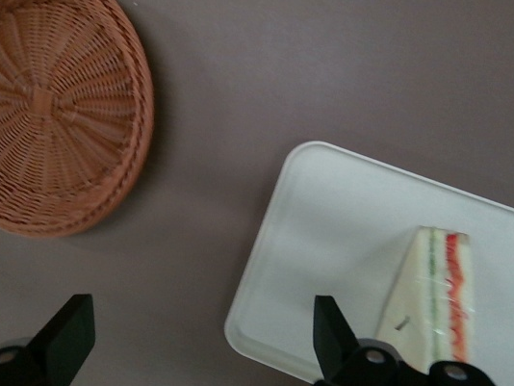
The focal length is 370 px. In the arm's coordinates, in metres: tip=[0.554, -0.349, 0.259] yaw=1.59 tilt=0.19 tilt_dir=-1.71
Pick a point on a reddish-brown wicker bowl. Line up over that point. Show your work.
Reddish-brown wicker bowl: pixel (30, 93)
Going straight down, the gripper lands at: (264, 196)
Offset right in the image ~ -0.270 m
Offset up in the image ~ 0.117 m
Image right, in the arm's axes = (cos(yaw), sin(yaw)) = (cos(1.59), sin(1.59)) = (-0.019, 1.000)
Image up, in the arm's axes = (-sin(yaw), cos(yaw)) = (-1.000, -0.019)
Move = offset right * image right + offset up * image up = -0.270 * (-0.019, 1.000) + 0.117 * (-1.000, -0.019) = (-0.112, -0.272) m
New position = tip + move = (0.554, -0.349) + (-0.112, -0.272) = (0.442, -0.621) m
Distance to move = sqrt((-0.112)**2 + (-0.272)**2) = 0.294 m
Lined up before moving (within 0.02 m)? 0.294 >= 0.02, so no
